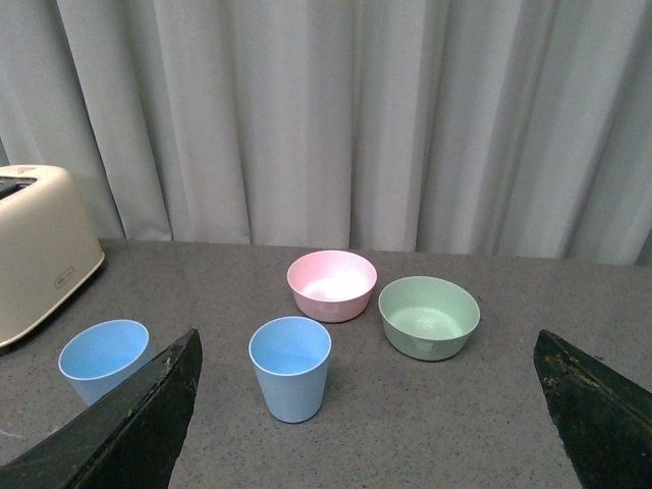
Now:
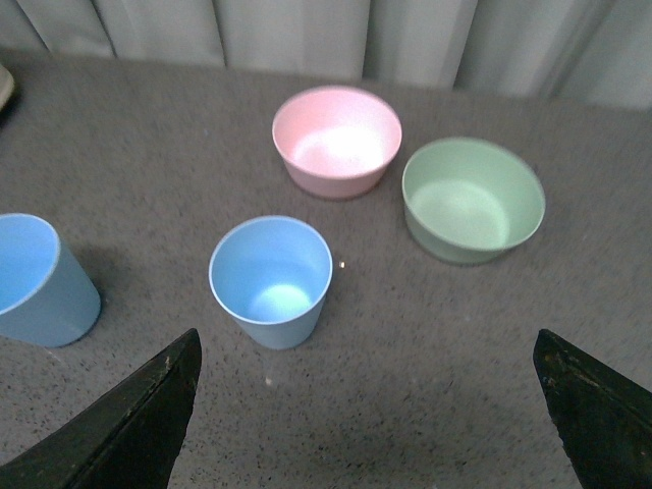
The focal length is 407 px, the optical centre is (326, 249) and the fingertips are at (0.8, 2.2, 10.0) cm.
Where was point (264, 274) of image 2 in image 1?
[282, 361]
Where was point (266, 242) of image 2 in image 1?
[285, 337]
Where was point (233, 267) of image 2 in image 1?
[262, 353]
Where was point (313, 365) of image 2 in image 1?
[320, 434]
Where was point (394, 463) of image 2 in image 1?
out of view
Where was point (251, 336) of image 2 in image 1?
[271, 412]
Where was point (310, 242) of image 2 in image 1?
[316, 335]
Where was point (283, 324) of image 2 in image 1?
[298, 377]
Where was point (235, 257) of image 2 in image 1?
[264, 346]
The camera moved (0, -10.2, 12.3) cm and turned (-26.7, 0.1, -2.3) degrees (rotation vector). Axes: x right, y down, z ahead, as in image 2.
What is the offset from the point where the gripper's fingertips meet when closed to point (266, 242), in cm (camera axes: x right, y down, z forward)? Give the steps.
In image 1: (285, 337)
Lens distortion: small
Corrected for the turn = (285, 337) rotated by (26.7, -0.1, 2.3) degrees = (284, 142)
Disparity in y = 142 - 242 = -100 px
Pixels from centre = 142 - 249 = -107 px
Depth = (focal length × move down - pixels from centre × move ahead) / disparity = (407 × (-10.2) - (-107) × 12.3) / (-100) = (-4151.4 - (-1316.1)) / (-100) = -2835.3 / (-100) = 28.4 cm
Right of the camera = (x - centre x) × depth / focal length = (266 - 326) × 28.4 / 407 = -4.2 cm
Down from the camera = (y - centre y) × depth / focal length = (242 - 249) × 28.4 / 407 = -0.5 cm
Offset = (right, down, depth) - fingertips = (-4.2, -0.5, 28.4) - (0.8, 2.2, 10.0) = (-5.0, -2.7, 18.4) cm
Is that point where the fingertips would close? no
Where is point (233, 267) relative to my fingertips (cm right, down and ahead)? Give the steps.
In image 1: (262, 353)
Lens distortion: small
Corrected for the turn = (262, 353) rotated by (26.7, -0.1, 2.3) degrees = (261, 157)
Disparity in y = 157 - 267 = -110 px
Pixels from centre = 157 - 249 = -92 px
Depth = (focal length × move down - pixels from centre × move ahead) / disparity = (407 × (-10.2) - (-92) × 12.3) / (-110) = (-4151.4 - (-1131.6)) / (-110) = -3019.8 / (-110) = 27.5 cm
Right of the camera = (x - centre x) × depth / focal length = (233 - 326) × 27.5 / 407 = -6.3 cm
Down from the camera = (y - centre y) × depth / focal length = (267 - 249) × 27.5 / 407 = 1.2 cm
Offset = (right, down, depth) - fingertips = (-6.3, 1.2, 27.5) - (0.8, 2.2, 10.0) = (-7.1, -1.0, 17.5) cm
Is that point where the fingertips would close? no
